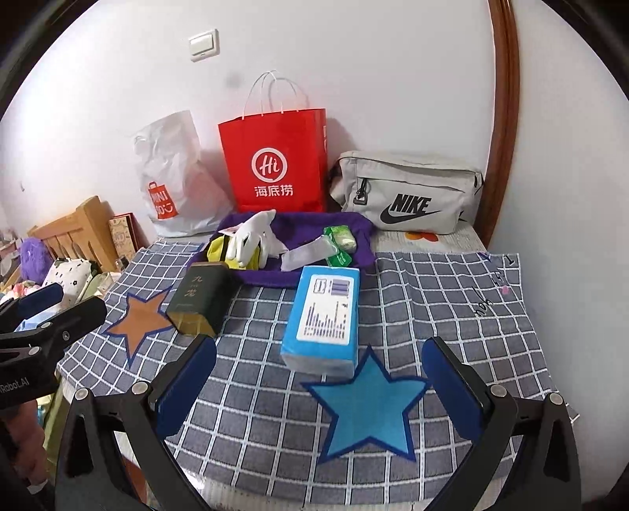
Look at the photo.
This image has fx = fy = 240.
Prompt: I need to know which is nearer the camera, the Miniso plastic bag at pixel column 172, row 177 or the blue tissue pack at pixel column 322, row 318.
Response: blue tissue pack

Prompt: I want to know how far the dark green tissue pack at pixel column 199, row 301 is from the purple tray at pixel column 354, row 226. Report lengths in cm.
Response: 35

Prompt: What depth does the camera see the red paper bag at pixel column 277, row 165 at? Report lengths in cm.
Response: 50

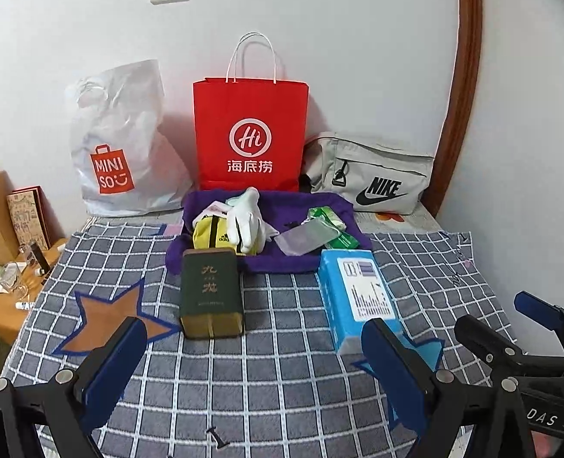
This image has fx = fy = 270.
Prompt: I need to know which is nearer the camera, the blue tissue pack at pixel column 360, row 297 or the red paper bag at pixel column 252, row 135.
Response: blue tissue pack

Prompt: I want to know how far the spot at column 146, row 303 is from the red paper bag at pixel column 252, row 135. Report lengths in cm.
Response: 37

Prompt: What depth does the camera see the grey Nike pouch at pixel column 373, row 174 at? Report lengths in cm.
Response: 58

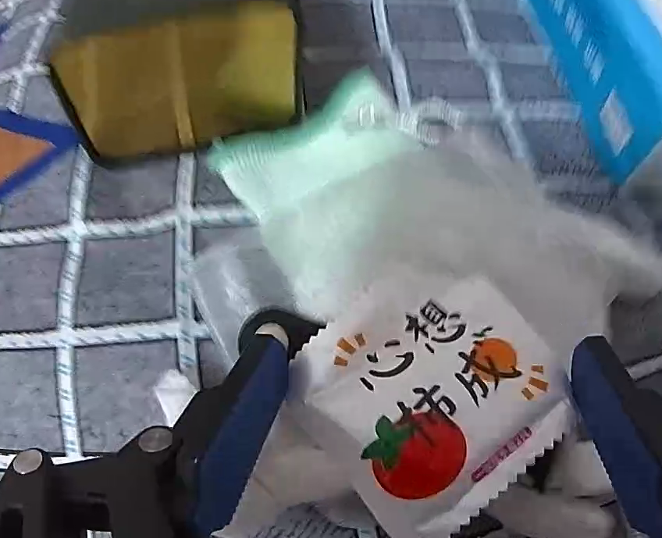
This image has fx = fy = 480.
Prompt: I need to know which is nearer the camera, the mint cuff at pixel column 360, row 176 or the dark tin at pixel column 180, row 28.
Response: dark tin

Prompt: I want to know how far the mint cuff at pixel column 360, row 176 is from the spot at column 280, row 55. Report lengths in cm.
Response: 5

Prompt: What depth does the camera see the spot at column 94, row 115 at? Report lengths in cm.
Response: 14

